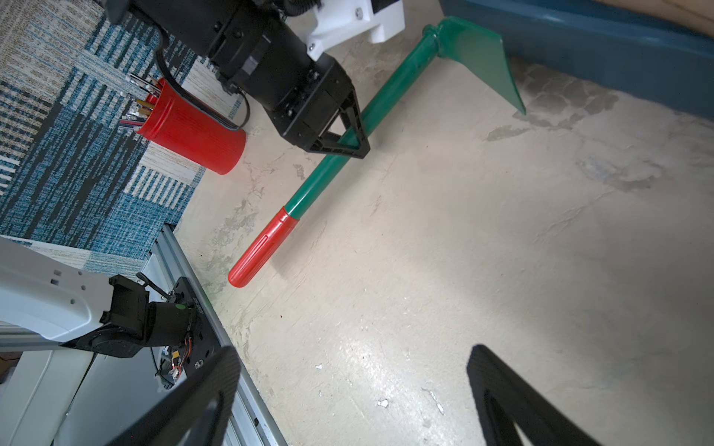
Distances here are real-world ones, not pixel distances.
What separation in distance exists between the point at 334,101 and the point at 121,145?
59.0cm

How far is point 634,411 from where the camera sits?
15.3 centimetres

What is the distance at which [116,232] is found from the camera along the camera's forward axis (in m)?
0.590

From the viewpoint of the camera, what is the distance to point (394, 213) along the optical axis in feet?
0.944

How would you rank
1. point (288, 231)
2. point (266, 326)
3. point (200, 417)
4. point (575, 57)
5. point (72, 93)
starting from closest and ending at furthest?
1. point (200, 417)
2. point (575, 57)
3. point (288, 231)
4. point (266, 326)
5. point (72, 93)

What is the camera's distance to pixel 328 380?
27.0 centimetres

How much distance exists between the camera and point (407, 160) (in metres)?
0.299

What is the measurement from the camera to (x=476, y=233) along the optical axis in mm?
233

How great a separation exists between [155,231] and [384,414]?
68.9 centimetres

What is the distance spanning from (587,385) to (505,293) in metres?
0.069

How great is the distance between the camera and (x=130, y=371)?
1.677 ft

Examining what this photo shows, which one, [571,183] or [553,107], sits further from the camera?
[553,107]

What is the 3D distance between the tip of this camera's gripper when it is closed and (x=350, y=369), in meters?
0.190

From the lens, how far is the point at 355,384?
9.97 inches

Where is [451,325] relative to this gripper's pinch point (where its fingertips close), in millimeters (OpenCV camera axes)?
(87, 35, 127)

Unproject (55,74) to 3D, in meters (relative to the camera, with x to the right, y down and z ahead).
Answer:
(-0.531, -0.245, 0.447)

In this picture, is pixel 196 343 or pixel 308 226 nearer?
pixel 308 226

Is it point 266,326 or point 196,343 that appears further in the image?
point 196,343

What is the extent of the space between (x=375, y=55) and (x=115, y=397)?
2.596 feet

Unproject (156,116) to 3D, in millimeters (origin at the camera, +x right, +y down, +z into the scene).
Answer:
(-324, -160, 412)

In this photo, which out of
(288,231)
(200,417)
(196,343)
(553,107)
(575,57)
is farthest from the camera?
(196,343)

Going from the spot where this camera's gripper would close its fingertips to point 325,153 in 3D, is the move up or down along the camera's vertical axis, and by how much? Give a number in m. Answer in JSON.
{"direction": "up", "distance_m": 0.113}

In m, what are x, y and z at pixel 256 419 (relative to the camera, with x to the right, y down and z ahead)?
(-0.119, 0.229, 0.310)

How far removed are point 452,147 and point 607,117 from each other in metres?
0.122

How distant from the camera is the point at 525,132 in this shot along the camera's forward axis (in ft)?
0.774

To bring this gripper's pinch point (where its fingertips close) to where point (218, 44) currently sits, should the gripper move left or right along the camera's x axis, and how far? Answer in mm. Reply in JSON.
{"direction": "left", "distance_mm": 87}
